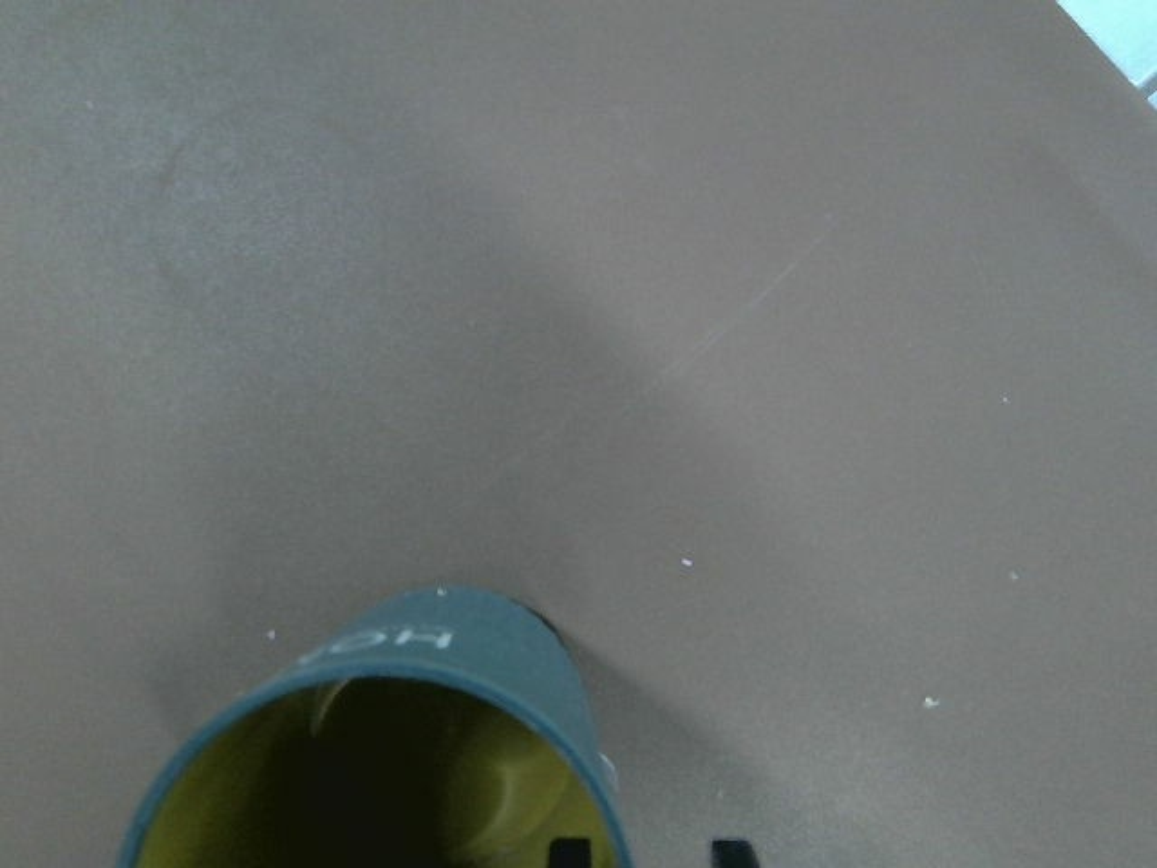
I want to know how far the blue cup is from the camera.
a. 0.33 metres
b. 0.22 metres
b
